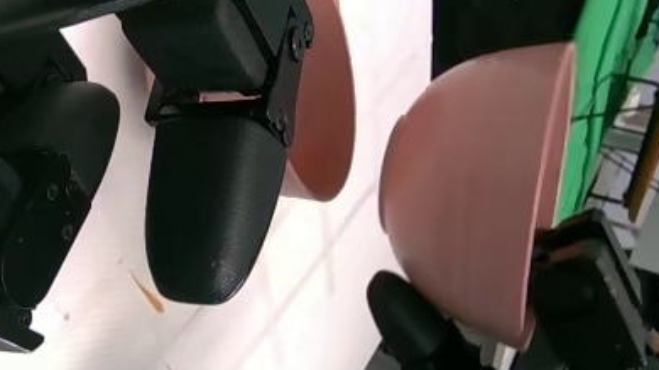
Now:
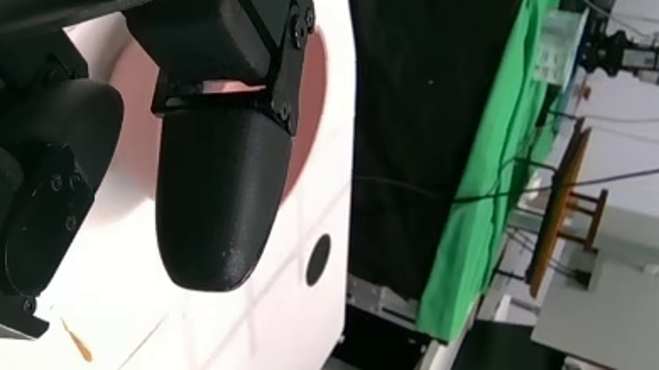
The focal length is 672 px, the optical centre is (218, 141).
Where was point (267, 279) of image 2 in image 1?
[344, 218]
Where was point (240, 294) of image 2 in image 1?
[315, 234]
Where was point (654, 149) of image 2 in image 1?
out of view
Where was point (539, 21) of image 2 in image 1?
out of view
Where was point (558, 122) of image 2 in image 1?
out of view
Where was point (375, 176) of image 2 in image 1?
hidden
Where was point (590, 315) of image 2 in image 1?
out of view
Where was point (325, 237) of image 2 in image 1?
hidden
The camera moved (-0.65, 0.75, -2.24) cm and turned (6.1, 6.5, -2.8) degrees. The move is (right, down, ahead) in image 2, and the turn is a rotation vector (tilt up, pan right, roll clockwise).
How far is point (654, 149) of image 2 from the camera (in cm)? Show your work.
In image 1: out of view, so can't triangulate
Estimated depth ≈ 173.8 cm
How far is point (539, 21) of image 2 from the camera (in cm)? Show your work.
In image 1: out of view, so can't triangulate
Estimated depth ≈ 93.9 cm
